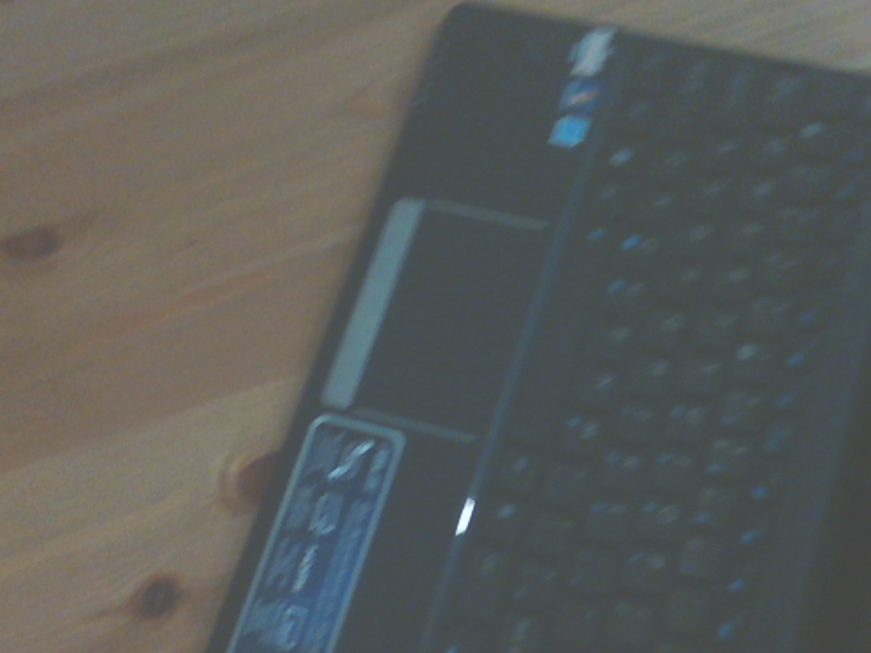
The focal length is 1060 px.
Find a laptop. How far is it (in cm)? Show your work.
Location: (532, 586)
Opposite edges: (321, 349), (851, 499)
Size in pixels = sqrt((851 - 321)**2 + (499 - 349)**2) = 551 px
Actual size ~ 20.0 cm
Distance from the camera = focal length * actual size / size in pixels = 1060 * 20.0 / 551 = 38.5 cm
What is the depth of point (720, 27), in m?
0.45
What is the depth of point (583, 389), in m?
0.39
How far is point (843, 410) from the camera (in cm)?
37.8
